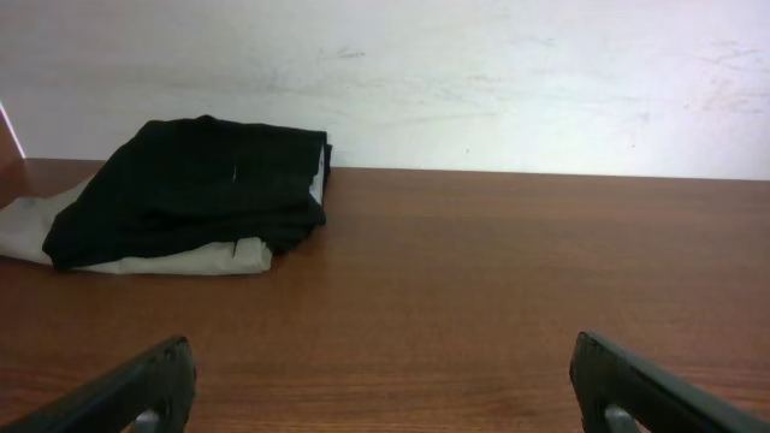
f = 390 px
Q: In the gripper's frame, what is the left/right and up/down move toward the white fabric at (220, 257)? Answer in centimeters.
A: 16 centimetres left, then 12 centimetres down
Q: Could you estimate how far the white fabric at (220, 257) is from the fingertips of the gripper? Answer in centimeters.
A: roughly 32 centimetres
